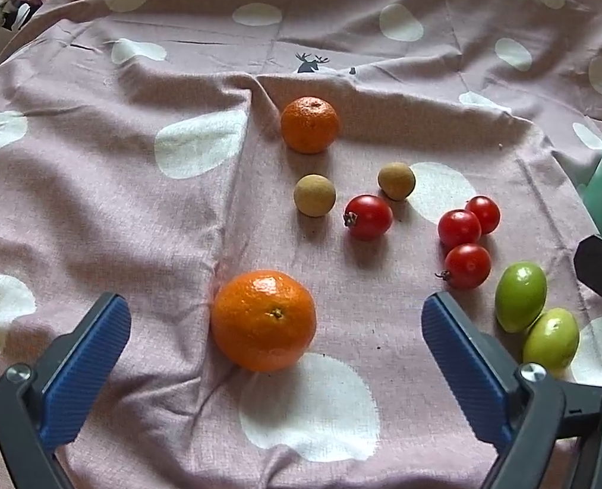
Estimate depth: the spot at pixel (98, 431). 122 millimeters.
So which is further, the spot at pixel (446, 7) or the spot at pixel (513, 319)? The spot at pixel (446, 7).
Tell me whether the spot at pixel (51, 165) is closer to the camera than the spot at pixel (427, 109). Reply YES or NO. YES.
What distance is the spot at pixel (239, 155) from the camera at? 216 millimeters.
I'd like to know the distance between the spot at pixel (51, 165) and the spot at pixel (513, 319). 314 millimeters.
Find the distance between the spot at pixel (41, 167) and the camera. 207 millimeters.
